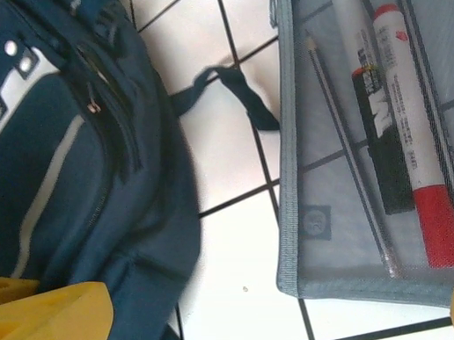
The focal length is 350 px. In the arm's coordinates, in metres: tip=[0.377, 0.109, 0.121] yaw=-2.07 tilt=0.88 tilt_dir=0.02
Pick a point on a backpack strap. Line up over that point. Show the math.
Backpack strap: at (237, 88)
Going straight down, the gripper lands at: (385, 281)
Gap right in the picture ≈ -0.088 m
Gap up in the picture ≈ 0.134 m
Picture right, in the arm's axes = (cos(yaw), sin(yaw)) = (cos(-2.07), sin(-2.07)) = (-0.479, -0.878)
Picture up, in the arm's axes = (-sin(yaw), cos(yaw)) = (0.878, -0.479)
Move = gap right · picture right + gap up · picture up = -0.088 · (-0.479, -0.878) + 0.134 · (0.878, -0.479) = (0.160, 0.013) m
New position = tip + move = (0.377, 0.109) + (0.160, 0.013) = (0.537, 0.122) m
Distance to move = √(0.160² + 0.013²) = 0.161 m
Lined up before moving (within 0.02 m)? 0.161 ≥ 0.02, so no
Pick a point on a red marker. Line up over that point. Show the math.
Red marker: at (413, 158)
Going straight down, the gripper lands at: (385, 281)
Gap right in the picture ≈ 0.023 m
Gap up in the picture ≈ 0.059 m
Picture right, in the arm's axes = (cos(yaw), sin(yaw)) = (cos(-2.07), sin(-2.07)) = (-0.479, -0.878)
Picture up, in the arm's axes = (-sin(yaw), cos(yaw)) = (0.878, -0.479)
Move = gap right · picture right + gap up · picture up = 0.023 · (-0.479, -0.878) + 0.059 · (0.878, -0.479) = (0.041, -0.048) m
New position = tip + move = (0.377, 0.109) + (0.041, -0.048) = (0.418, 0.061) m
Distance to move = √(0.041² + (-0.048)²) = 0.063 m
Lined up before moving (within 0.02 m)? 0.063 ≥ 0.02, so no
